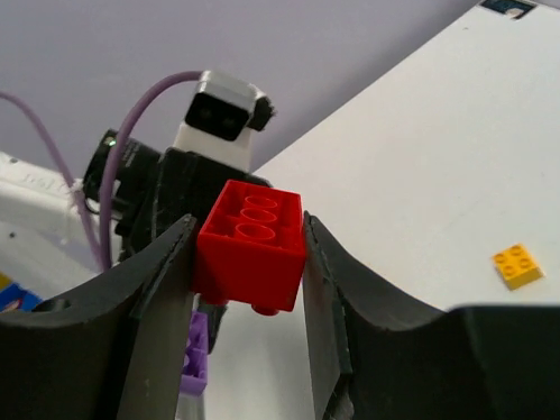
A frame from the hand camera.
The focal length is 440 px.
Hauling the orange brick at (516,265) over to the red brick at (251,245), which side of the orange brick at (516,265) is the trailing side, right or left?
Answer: Right
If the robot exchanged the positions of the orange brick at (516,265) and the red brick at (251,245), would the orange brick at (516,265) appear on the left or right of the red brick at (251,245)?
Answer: Left
